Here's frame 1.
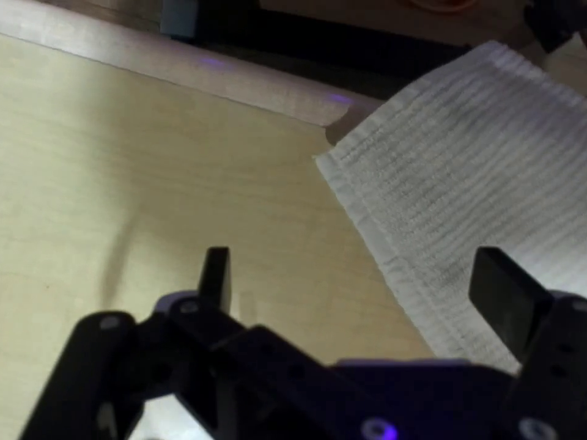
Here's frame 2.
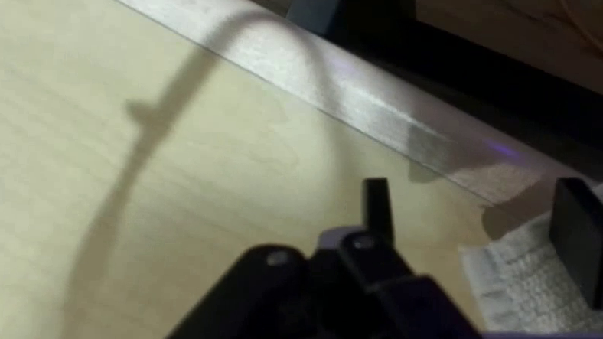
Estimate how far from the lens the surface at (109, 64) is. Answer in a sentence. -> It's 22.4 cm away.
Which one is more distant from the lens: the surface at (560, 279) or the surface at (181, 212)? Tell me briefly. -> The surface at (181, 212).
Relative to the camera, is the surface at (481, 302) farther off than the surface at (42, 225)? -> No
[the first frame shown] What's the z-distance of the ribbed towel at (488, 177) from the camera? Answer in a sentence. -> The camera is 25.0 cm from the ribbed towel at (488, 177).
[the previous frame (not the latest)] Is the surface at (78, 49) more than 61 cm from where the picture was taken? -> No
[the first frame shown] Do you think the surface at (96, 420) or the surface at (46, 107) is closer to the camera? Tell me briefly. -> The surface at (96, 420), I think.
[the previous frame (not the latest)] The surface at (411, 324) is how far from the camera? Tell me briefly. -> Roughly 27.9 cm.
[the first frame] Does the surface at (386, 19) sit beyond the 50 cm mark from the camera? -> Yes
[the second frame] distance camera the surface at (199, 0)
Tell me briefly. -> Close to 21.9 cm.
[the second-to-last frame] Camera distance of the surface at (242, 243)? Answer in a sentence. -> It's 27.4 cm away.
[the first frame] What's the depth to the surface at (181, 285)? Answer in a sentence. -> That's 27.7 cm.
